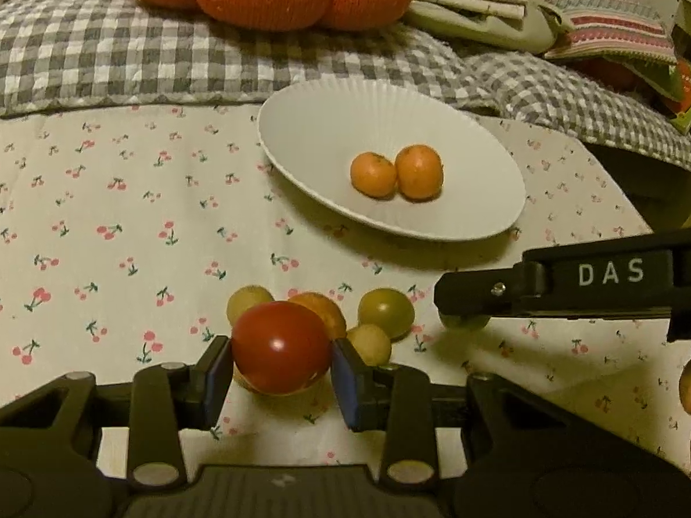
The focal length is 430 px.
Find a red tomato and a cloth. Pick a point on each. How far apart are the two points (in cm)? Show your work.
Red tomato: at (280, 343), depth ≈ 14.0 cm
Cloth: at (2, 256), depth ≈ 24.0 cm
Offset across the image ≈ 18.3 cm
Depth offset = 24.0 − 14.0 = 10.0 cm
Total distance = √(offset across the image² + depth offset²) = √(18.3² + 10.0²) = 20.9 cm
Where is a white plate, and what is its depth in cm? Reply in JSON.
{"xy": [315, 126], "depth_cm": 35.0}
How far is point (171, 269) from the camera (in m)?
0.252
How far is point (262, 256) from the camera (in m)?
0.270
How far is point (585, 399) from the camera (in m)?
0.216
